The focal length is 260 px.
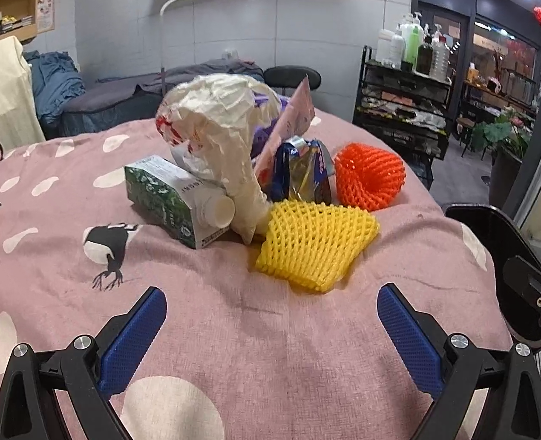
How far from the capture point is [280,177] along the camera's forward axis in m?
0.255

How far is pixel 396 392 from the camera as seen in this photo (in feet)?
0.354

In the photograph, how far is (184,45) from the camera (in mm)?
1448

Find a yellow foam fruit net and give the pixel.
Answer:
(315, 244)

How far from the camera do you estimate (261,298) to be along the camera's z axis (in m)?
0.174

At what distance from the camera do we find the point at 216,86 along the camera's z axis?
12.7 cm

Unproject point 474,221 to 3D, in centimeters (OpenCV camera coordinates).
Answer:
(40.0, 0.7, 39.9)

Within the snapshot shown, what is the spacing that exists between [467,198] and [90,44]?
12.732 feet

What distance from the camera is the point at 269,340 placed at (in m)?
0.145

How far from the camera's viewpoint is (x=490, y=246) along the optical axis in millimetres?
394

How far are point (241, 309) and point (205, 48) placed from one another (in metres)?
1.762

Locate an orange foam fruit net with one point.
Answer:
[370, 176]

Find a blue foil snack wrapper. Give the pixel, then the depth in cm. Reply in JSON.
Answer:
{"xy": [302, 176], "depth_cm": 25.1}

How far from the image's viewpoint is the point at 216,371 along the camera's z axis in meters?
0.132

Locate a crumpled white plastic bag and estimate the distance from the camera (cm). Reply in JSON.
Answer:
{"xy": [221, 127], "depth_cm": 12.7}

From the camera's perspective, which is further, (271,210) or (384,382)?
(271,210)

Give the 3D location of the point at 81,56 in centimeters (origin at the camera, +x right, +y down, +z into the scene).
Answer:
(-202.4, -172.1, 181.8)

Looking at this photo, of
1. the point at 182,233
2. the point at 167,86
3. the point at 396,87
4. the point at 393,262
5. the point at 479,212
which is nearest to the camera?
the point at 393,262

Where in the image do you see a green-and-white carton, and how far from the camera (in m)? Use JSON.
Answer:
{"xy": [174, 200], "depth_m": 0.215}

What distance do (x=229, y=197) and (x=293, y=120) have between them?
103 millimetres

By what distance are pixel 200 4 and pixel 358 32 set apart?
1026mm

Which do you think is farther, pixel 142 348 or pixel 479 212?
pixel 479 212
